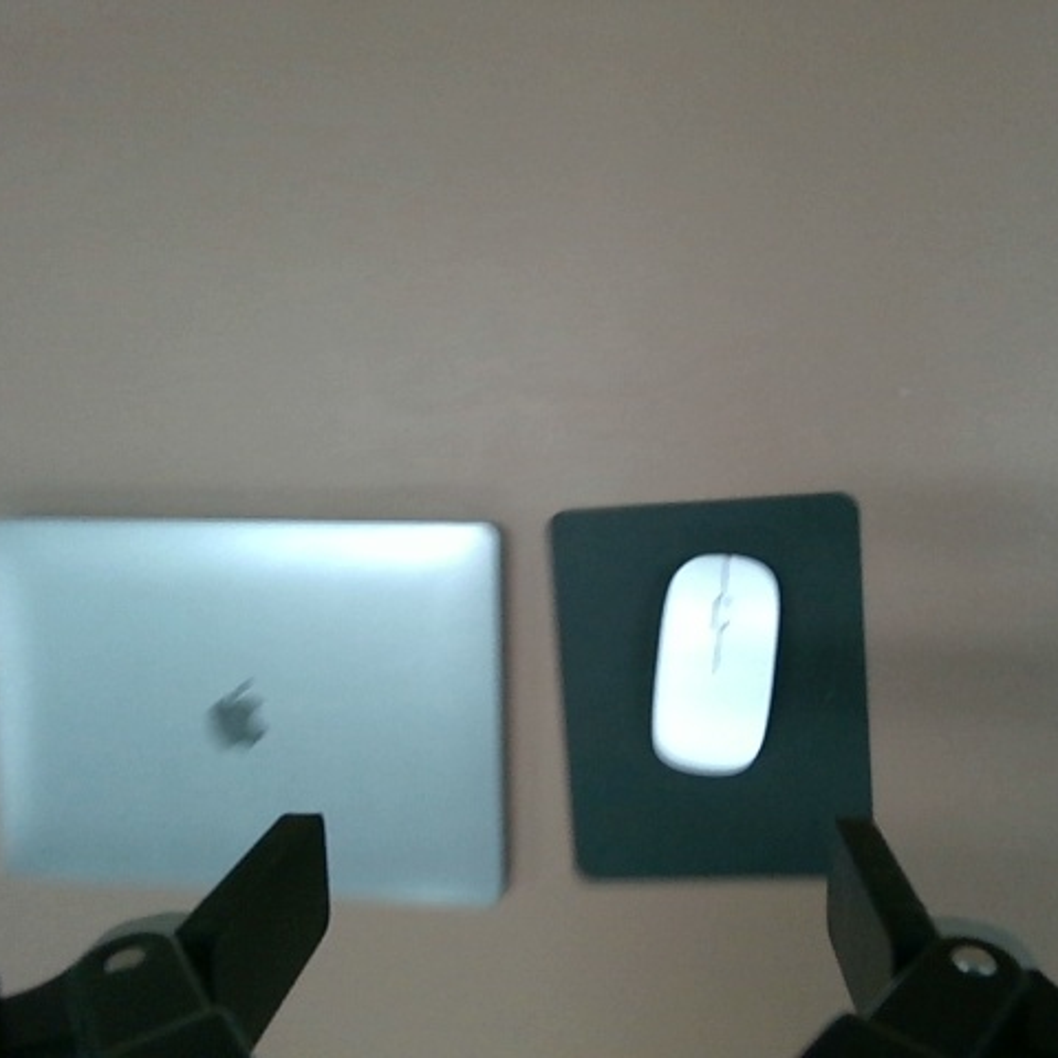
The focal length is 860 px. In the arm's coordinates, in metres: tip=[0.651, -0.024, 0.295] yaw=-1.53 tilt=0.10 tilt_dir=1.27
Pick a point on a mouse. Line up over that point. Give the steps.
Mouse: at (713, 662)
Spot straight below the gripper: (664, 630)
Gap right in the picture ≈ 0.024 m
Gap up in the picture ≈ -0.016 m
Picture right, in the arm's axes = (cos(yaw), sin(yaw)) = (cos(-1.53), sin(-1.53)) = (0.041, -0.999)
Picture up, in the arm's axes = (-sin(yaw), cos(yaw)) = (0.999, 0.041)
Move = gap right × picture right + gap up × picture up = 0.024 × (0.041, -0.999) + (-0.016) × (0.999, 0.041) = (-0.015, -0.025) m
Target = tip + move = (0.651, -0.024) + (-0.015, -0.025) = (0.636, -0.049) m
Distance to move = √((-0.015)² + (-0.025)²) = 0.029 m
Lined up to begin with (within 0.02 m)? 0.029 ≥ 0.02, so no
